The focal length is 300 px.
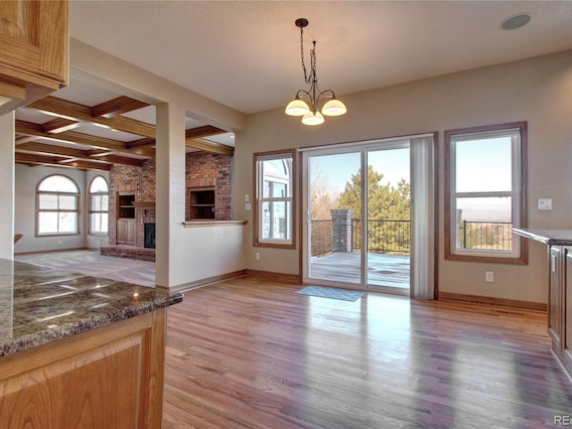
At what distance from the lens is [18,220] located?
8.57 m

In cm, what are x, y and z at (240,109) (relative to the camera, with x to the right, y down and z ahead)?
(-76, -178, 503)

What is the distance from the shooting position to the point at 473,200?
11.8 feet

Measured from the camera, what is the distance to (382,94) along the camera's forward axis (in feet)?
13.4

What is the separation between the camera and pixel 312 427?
152 cm

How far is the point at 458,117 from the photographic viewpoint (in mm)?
3624

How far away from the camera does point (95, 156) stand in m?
7.85

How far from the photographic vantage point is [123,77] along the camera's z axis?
3.46 metres

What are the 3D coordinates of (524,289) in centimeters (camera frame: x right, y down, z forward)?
(271, 85, 327)

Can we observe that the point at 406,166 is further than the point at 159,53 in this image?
Yes

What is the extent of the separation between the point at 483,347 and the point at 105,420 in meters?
2.65

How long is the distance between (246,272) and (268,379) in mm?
3331

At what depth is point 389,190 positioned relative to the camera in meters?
4.15

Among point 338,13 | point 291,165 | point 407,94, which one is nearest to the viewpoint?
point 338,13

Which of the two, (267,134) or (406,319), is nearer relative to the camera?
(406,319)

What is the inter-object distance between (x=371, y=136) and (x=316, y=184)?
1.10 metres

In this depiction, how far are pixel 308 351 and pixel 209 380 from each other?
773 mm

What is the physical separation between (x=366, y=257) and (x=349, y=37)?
2.75 metres

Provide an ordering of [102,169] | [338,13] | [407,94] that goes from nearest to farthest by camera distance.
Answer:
[338,13] → [407,94] → [102,169]

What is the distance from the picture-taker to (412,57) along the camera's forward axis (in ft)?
10.8

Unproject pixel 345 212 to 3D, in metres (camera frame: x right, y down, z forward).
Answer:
(0.93, -0.02, 4.52)

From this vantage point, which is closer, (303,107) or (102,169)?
(303,107)
